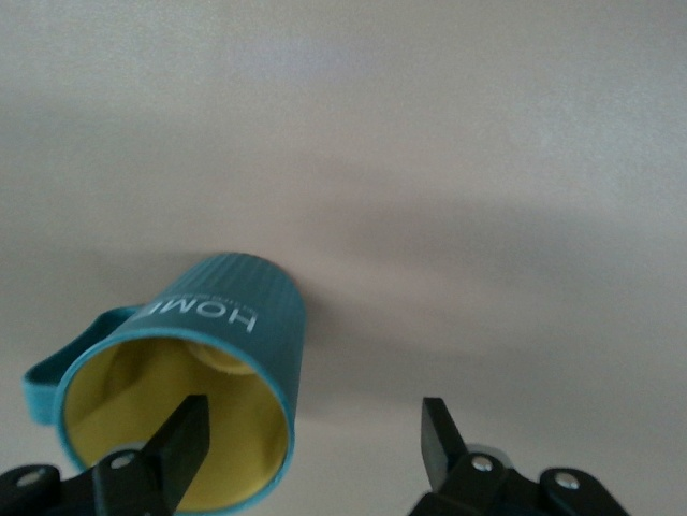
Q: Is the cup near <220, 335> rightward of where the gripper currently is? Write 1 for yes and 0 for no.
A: 0
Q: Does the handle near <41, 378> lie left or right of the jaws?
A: Looks like left.
